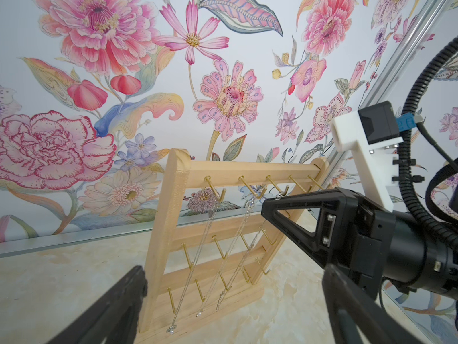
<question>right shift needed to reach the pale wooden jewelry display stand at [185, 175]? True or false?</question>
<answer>False.</answer>
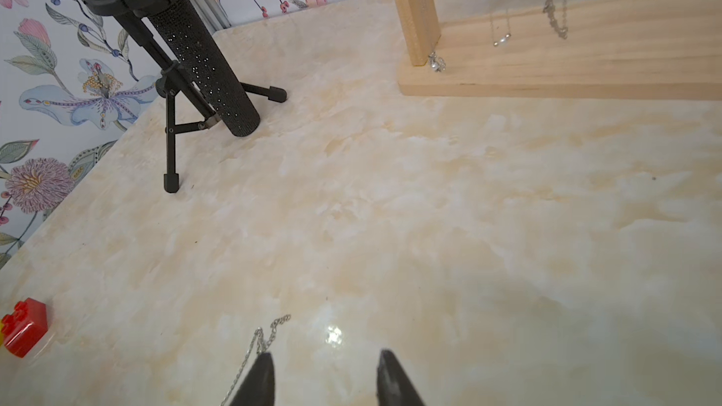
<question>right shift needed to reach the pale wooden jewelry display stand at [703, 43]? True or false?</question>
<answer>True.</answer>
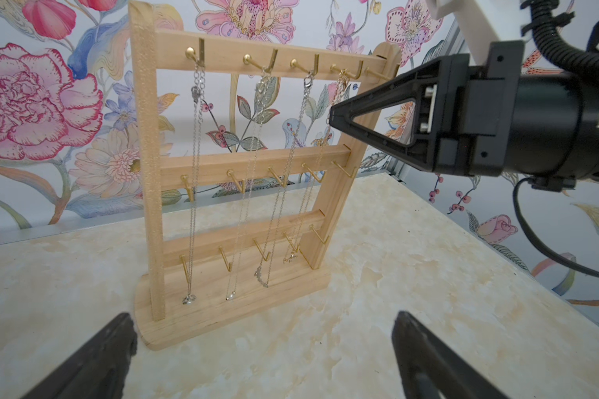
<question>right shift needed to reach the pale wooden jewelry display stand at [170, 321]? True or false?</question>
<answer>False.</answer>
